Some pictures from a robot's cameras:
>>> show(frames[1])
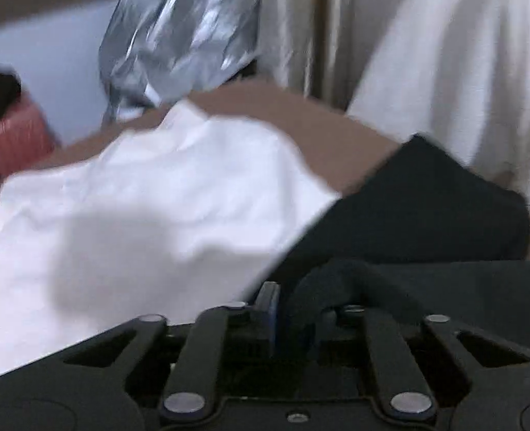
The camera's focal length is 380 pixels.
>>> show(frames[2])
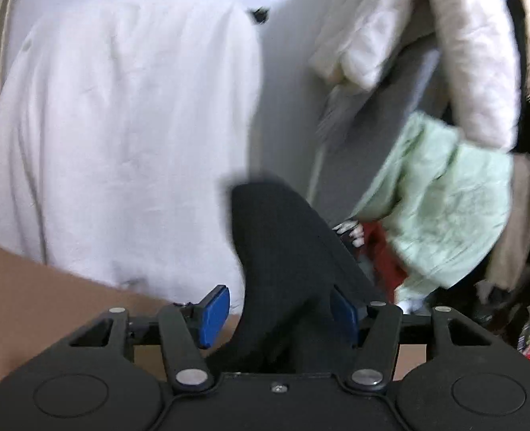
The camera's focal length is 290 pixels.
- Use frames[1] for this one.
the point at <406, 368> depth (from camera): 2.6 inches
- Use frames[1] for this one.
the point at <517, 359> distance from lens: 2.6 inches
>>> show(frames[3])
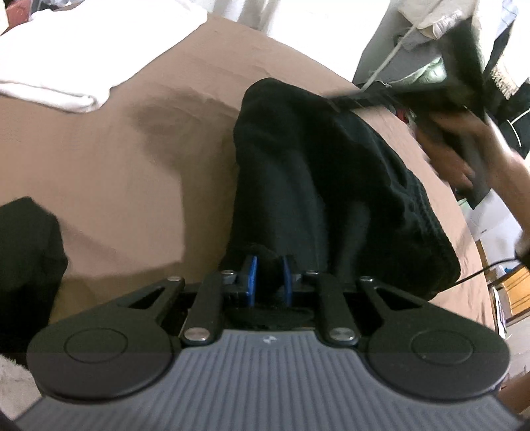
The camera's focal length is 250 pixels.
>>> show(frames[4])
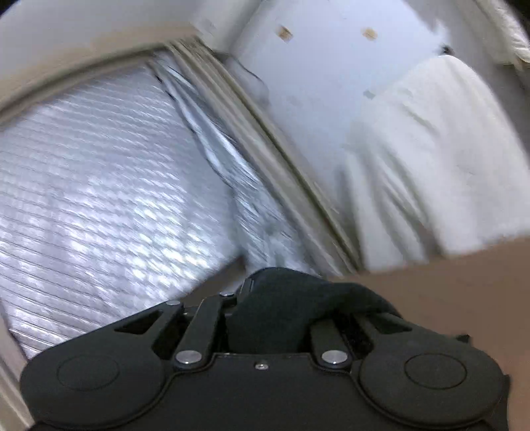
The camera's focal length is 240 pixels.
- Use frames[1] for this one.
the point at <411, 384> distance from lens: 2.4 inches
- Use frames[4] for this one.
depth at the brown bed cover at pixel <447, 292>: 18.3 inches
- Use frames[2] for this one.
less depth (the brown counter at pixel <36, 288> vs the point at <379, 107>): the brown counter at pixel <36, 288>
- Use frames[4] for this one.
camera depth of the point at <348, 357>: 2.2 inches
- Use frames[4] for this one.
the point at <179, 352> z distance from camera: 2.3 inches
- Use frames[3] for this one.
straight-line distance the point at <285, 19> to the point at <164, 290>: 38.9 inches
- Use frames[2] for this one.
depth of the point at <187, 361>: 2.5 inches
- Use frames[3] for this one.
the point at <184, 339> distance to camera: 2.4 inches
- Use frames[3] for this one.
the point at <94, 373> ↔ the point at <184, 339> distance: 1.1 inches
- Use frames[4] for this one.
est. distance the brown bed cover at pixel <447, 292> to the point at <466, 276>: 2.7 inches
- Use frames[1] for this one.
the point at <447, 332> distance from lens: 3.2 inches
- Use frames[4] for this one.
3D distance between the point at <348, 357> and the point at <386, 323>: 1.2 inches
